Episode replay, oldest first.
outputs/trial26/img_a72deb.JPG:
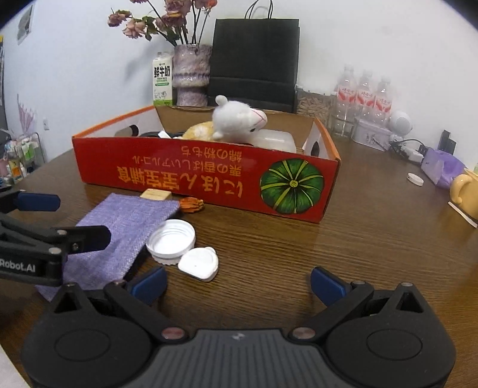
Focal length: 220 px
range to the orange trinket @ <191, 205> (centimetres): 21.9
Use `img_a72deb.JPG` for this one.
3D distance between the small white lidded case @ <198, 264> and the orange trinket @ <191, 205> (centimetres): 8.0
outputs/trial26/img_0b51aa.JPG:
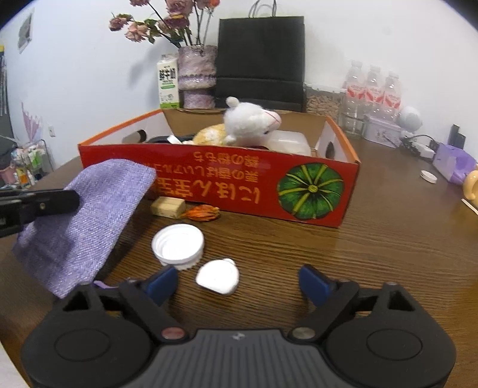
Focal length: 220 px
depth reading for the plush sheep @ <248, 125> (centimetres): 23.0
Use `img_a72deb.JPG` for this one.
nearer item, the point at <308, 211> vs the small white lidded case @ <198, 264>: small white lidded case @ <198, 264>
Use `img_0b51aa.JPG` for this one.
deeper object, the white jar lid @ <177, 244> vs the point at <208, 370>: white jar lid @ <177, 244>
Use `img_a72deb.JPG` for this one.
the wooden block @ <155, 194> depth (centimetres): 22.8
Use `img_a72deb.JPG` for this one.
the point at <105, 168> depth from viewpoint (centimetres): 24.1
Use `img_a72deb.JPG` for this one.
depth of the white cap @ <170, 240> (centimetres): 17.3
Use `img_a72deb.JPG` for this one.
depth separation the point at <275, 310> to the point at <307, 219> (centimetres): 7.9
